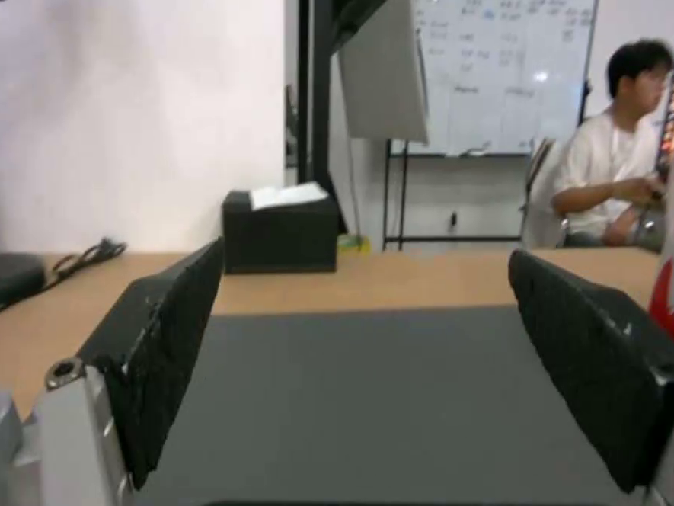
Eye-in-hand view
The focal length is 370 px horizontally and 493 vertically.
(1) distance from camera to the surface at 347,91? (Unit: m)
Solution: The surface at 347,91 lies at roughly 1.960 meters from the camera.
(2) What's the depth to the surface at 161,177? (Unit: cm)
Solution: The surface at 161,177 lies at roughly 71.9 centimeters from the camera.
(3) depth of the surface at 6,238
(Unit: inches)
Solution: In camera coordinates, the surface at 6,238 has a depth of 27.4 inches.
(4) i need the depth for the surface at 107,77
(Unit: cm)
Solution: Looking through the camera, the surface at 107,77 is about 67.4 centimeters away.
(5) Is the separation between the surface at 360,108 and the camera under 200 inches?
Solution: yes
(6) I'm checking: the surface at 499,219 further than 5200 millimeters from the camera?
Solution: no
